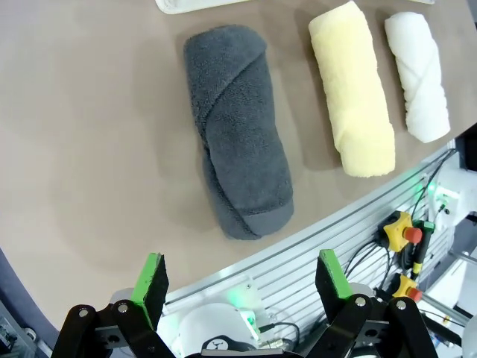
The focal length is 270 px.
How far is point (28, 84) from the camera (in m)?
0.222
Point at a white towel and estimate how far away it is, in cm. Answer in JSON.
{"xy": [417, 74], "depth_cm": 32.9}
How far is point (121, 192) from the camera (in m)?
0.282
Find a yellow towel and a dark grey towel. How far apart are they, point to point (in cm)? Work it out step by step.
Yellow towel: pixel (352, 89), depth ≈ 28.6 cm
Dark grey towel: pixel (238, 142), depth ≈ 24.1 cm
Difference in the image plane ≈ 15.3 cm
Depth difference = 28.6 - 24.1 = 4.5 cm
Total distance = √(difference in the image plane² + depth difference²) = √(15.3² + 4.5²) = 15.9 cm
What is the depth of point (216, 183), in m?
0.269
